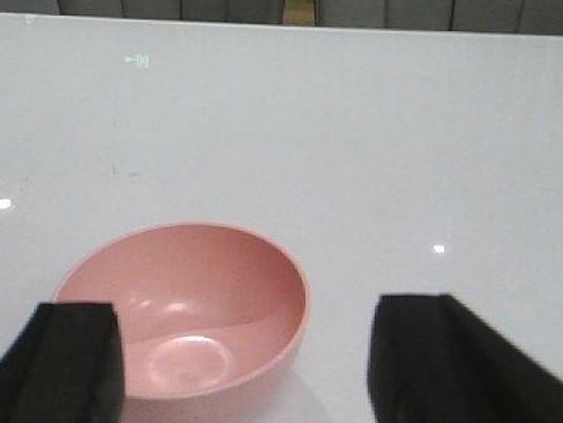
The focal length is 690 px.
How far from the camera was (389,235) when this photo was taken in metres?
0.506

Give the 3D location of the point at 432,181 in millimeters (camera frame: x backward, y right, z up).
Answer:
(-565, 119, 24)

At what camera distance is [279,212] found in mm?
532

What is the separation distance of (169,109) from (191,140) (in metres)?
0.073

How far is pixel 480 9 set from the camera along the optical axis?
1205 mm

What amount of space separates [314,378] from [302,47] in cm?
51.1

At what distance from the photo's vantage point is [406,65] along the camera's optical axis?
0.766 meters

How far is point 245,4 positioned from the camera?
1.263 meters

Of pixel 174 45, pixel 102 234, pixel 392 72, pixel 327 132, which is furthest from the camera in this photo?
pixel 174 45

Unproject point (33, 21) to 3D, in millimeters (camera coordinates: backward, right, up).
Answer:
(-922, -341, 260)

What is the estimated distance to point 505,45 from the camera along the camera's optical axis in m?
0.805

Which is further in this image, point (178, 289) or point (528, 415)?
point (178, 289)

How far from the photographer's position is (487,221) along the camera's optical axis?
20.46 inches

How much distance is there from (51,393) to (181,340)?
1.056ft

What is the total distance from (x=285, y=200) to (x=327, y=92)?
0.204m

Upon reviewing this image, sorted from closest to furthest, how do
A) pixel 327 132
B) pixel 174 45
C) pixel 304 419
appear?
pixel 304 419 → pixel 327 132 → pixel 174 45

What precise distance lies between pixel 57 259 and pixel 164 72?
13.42 inches

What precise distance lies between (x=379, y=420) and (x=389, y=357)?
12mm

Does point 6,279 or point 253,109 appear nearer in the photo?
point 6,279

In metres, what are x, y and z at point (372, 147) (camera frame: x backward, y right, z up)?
(-0.613, 0.079, 0.056)

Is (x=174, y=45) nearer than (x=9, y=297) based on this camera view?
No

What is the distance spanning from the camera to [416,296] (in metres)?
0.120

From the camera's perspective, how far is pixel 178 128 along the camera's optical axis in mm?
653
